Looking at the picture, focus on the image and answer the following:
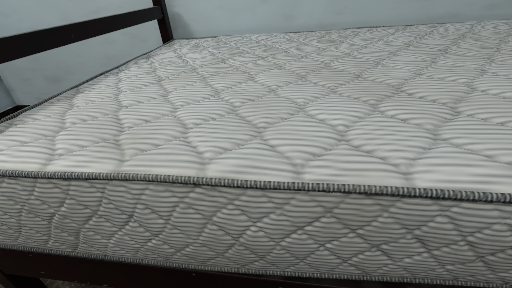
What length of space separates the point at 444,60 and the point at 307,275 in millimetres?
552

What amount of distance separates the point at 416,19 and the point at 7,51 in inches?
49.89

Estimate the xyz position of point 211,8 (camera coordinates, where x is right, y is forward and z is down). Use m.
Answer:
(-0.190, 1.137, -0.579)

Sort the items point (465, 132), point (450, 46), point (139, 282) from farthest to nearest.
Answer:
point (450, 46) → point (139, 282) → point (465, 132)

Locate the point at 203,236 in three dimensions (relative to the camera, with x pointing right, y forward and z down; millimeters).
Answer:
(-70, 355, 123)

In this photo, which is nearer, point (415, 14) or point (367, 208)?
point (367, 208)

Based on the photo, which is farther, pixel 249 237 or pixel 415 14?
pixel 415 14

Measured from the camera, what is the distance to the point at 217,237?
13.74 inches

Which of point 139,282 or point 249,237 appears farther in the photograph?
point 139,282

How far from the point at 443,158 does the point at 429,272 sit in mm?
159

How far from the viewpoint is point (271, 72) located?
613 mm

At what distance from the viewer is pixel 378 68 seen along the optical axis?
0.581m

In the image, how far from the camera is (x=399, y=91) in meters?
0.475

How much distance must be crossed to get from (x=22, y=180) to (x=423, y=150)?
0.525 meters

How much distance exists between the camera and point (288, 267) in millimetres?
380

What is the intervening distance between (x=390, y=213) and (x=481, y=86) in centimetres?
33.9

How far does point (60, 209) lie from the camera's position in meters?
0.379

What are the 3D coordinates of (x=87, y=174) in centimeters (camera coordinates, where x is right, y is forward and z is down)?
(-21.2, 33.4, 3.8)

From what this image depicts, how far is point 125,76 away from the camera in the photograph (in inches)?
27.53

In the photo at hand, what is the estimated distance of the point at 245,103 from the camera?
18.93 inches

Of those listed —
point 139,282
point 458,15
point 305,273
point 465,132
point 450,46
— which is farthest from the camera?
point 458,15

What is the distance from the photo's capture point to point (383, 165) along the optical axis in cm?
29.9

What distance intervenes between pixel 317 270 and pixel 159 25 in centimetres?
114.4
